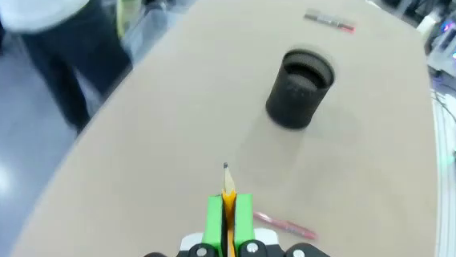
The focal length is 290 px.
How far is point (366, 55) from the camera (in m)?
0.605
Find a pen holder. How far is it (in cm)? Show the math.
Pixel: (308, 71)
Endpoints: (286, 127), (314, 54)
Size in pixels = √((314 − 286)² + (127 − 54)²) = 78 px
True size ≈ 12.5 cm
Distance from the camera = focal length × true size ÷ size in pixels = 290 × 12.5 ÷ 78 = 46.5 cm
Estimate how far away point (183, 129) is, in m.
0.444
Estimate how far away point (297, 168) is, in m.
0.433
